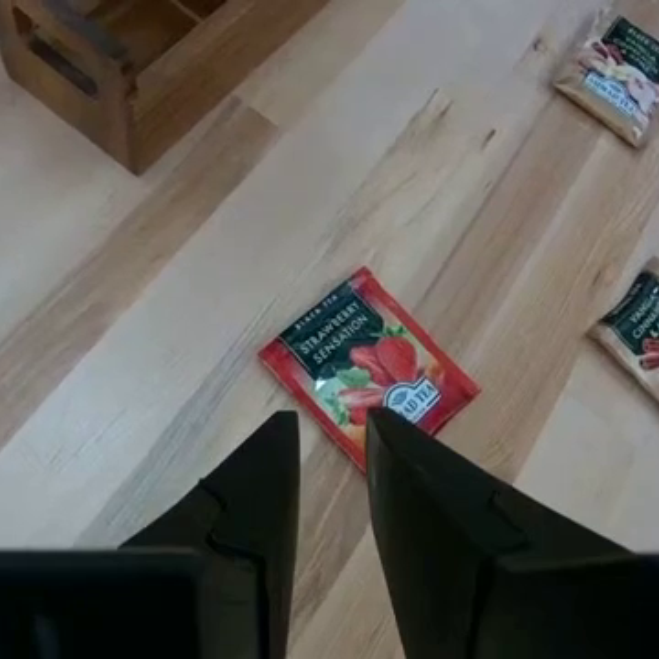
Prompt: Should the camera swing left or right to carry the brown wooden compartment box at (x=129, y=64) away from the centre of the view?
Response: right

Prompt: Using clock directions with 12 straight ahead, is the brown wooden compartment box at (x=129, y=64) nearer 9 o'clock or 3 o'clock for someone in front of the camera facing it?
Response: 3 o'clock

